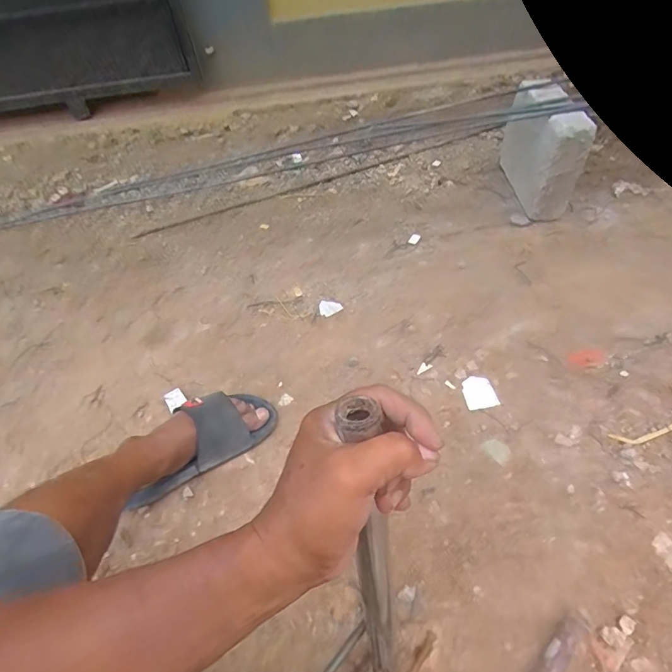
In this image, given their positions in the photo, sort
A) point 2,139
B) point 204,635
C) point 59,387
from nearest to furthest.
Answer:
point 204,635 < point 59,387 < point 2,139

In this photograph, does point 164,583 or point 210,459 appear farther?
point 210,459

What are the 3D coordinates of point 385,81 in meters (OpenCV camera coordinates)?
(0.161, -0.828, 1.479)

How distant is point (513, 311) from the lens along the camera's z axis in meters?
0.835

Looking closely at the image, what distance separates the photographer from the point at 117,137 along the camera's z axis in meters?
1.394

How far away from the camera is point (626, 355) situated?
74.9cm

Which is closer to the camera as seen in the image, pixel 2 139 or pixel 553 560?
pixel 553 560

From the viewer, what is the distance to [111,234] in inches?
43.97

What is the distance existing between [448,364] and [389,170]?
66.0 cm

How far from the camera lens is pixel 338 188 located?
3.867 ft

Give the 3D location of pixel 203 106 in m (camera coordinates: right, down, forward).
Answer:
(-0.417, -0.722, 1.427)

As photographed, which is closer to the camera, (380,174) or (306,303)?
(306,303)

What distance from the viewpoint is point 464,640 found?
1.693ft

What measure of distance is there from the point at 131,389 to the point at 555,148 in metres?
0.913

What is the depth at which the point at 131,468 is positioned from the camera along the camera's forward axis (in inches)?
20.54

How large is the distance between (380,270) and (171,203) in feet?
2.021

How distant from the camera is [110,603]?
22.6cm

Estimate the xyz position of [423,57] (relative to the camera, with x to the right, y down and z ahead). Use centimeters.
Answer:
(28.4, -90.6, 147.7)

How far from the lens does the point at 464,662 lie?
502 millimetres

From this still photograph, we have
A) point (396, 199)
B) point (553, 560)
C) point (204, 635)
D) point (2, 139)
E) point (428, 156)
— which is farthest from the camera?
point (2, 139)

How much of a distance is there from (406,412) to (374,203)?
92.9cm

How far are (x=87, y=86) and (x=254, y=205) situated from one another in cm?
72.0

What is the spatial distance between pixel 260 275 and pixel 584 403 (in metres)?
0.655
